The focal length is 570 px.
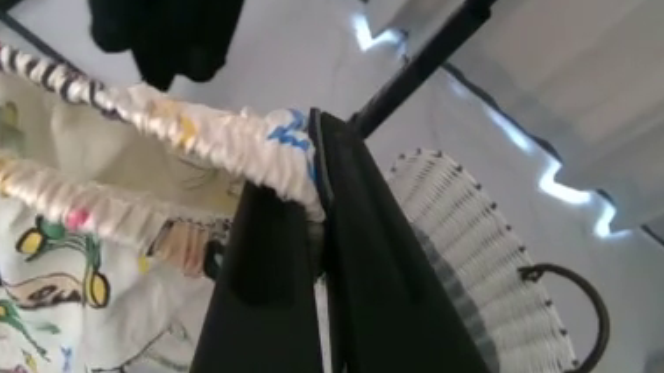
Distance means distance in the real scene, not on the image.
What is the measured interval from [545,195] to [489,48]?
1.321 ft

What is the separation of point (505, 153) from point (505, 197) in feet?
0.403

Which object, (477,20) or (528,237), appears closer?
(477,20)

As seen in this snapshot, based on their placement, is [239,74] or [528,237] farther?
[528,237]

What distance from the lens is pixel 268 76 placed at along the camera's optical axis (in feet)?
4.301

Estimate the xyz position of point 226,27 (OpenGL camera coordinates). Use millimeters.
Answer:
(-129, 196, -675)

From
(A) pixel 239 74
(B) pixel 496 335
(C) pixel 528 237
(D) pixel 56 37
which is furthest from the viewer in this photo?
(C) pixel 528 237

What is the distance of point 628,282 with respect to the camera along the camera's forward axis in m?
1.527

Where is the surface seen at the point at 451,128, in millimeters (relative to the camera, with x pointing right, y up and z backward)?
(292, 148, -1470)

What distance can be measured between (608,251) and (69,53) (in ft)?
4.527

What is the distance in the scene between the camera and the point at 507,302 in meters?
0.848

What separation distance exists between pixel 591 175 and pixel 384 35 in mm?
621

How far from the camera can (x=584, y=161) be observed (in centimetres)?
148.6

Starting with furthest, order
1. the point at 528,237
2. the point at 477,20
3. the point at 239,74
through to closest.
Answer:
the point at 528,237, the point at 239,74, the point at 477,20

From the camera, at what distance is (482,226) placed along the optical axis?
848 millimetres

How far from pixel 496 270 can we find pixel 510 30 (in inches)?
28.21

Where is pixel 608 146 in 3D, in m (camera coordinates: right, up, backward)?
(0.643, 0.098, -1.420)

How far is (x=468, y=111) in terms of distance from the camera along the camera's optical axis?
151.4 cm

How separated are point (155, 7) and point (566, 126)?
46.56 inches

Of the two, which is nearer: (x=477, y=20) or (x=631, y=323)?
(x=477, y=20)

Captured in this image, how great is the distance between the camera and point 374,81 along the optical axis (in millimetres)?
1433

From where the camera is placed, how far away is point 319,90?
1355 mm

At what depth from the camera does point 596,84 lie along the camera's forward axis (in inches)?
53.11
